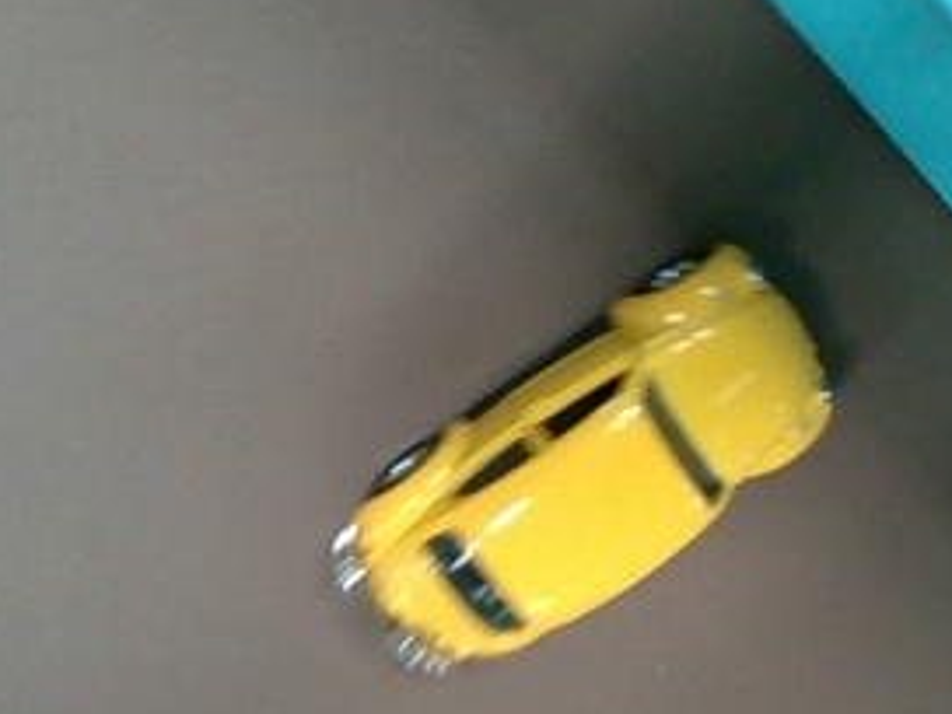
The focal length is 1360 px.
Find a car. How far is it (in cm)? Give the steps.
Position in the image: (512, 519)
Edges: (383, 614), (799, 317)
Size in pixels = sqrt((799 - 383)**2 + (614 - 317)**2) = 511 px
Physical size ~ 10.7 cm
Distance = focal length * physical size / size in pixels = 1360 * 10.7 / 511 = 28.5 cm
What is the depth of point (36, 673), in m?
0.292
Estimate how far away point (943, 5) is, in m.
0.197
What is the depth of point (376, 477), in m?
0.298
